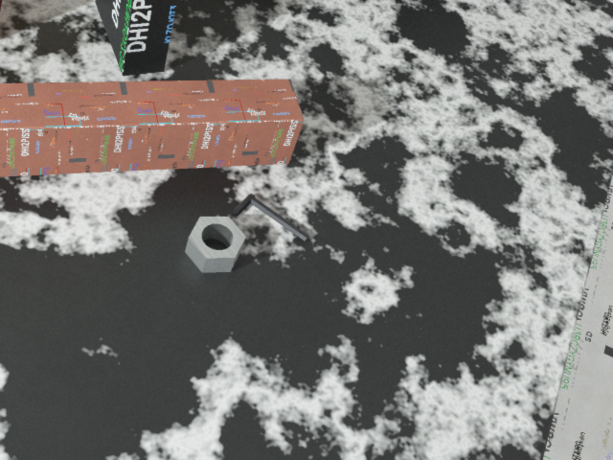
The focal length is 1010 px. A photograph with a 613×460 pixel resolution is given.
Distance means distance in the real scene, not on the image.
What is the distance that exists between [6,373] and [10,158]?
0.465 ft

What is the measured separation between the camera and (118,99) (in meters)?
0.646

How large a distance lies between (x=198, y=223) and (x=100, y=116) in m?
0.091

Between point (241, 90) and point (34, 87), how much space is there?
5.29 inches

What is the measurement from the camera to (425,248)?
2.290 feet

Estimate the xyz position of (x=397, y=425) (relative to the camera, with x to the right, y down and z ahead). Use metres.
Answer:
(0.056, 0.119, 0.612)

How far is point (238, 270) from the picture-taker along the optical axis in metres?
0.650

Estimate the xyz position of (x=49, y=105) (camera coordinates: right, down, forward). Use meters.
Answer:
(-0.160, -0.077, 0.629)

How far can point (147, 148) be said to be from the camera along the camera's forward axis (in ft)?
2.162

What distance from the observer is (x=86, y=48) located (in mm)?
730

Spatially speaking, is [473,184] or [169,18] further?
[473,184]

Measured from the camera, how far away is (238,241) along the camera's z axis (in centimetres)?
64.2

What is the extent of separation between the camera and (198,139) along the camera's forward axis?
2.180 ft

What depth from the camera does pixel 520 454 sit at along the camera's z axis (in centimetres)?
62.1

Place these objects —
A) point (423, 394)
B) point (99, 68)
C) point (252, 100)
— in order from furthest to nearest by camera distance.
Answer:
point (99, 68)
point (252, 100)
point (423, 394)

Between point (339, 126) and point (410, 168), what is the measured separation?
0.199ft

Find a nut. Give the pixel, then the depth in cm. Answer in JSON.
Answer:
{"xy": [220, 233], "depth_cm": 65.4}

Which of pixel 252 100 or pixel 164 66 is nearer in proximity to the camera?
pixel 252 100
